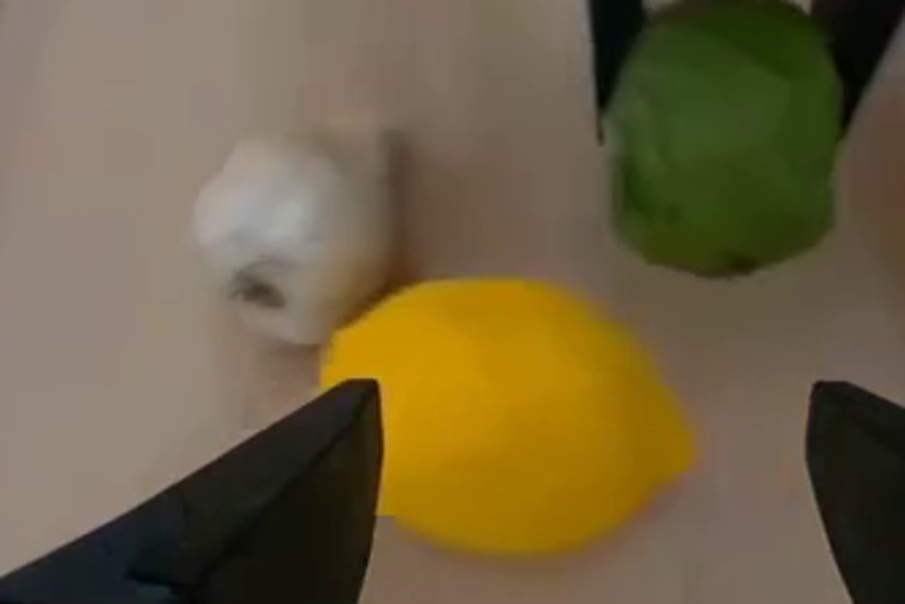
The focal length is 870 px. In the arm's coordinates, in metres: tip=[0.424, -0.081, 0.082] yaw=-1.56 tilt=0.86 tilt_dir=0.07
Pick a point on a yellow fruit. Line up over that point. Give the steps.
Yellow fruit: pixel (538, 433)
Spot straight below the gripper: (609, 523)
Error right in the picture ≈ -0.012 m
Error up in the picture ≈ 0.011 m
Picture right, in the arm's axes = (cos(yaw), sin(yaw)) = (cos(-1.56), sin(-1.56)) = (0.011, -1.000)
Picture up, in the arm's axes = (-sin(yaw), cos(yaw)) = (1.000, 0.011)
Move = error right * picture right + error up * picture up = -0.012 * (0.011, -1.000) + 0.011 * (1.000, 0.011) = (0.011, 0.012) m
Goal = tip + move = (0.424, -0.081) + (0.011, 0.012) = (0.435, -0.069) m
Distance to move = sqrt(0.011^2 + 0.012^2) = 0.016 m
Lined up already (within 0.02 m)? 0.016 < 0.02, so yes
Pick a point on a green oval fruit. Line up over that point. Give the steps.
Green oval fruit: pixel (723, 111)
Spot straight below the gripper: (609, 523)
Error right in the picture ≈ 0.021 m
Error up in the picture ≈ 0.056 m
Picture right, in the arm's axes = (cos(yaw), sin(yaw)) = (cos(-1.56), sin(-1.56)) = (0.011, -1.000)
Picture up, in the arm's axes = (-sin(yaw), cos(yaw)) = (1.000, 0.011)
Move = error right * picture right + error up * picture up = 0.021 * (0.011, -1.000) + 0.056 * (1.000, 0.011) = (0.056, -0.020) m
Goal = tip + move = (0.424, -0.081) + (0.056, -0.020) = (0.480, -0.101) m
Distance to move = sqrt(0.056^2 + (-0.020)^2) = 0.059 m
Lined up already (within 0.02 m)? 0.059 >= 0.02, so no
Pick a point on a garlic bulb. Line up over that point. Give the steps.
Garlic bulb: pixel (294, 205)
Spot straight below the gripper: (609, 523)
Error right in the picture ≈ -0.059 m
Error up in the picture ≈ 0.058 m
Picture right, in the arm's axes = (cos(yaw), sin(yaw)) = (cos(-1.56), sin(-1.56)) = (0.011, -1.000)
Picture up, in the arm's axes = (-sin(yaw), cos(yaw)) = (1.000, 0.011)
Move = error right * picture right + error up * picture up = -0.059 * (0.011, -1.000) + 0.058 * (1.000, 0.011) = (0.057, 0.060) m
Goal = tip + move = (0.424, -0.081) + (0.057, 0.060) = (0.481, -0.021) m
Distance to move = sqrt(0.057^2 + 0.060^2) = 0.083 m
Lined up already (within 0.02 m)? 0.083 >= 0.02, so no
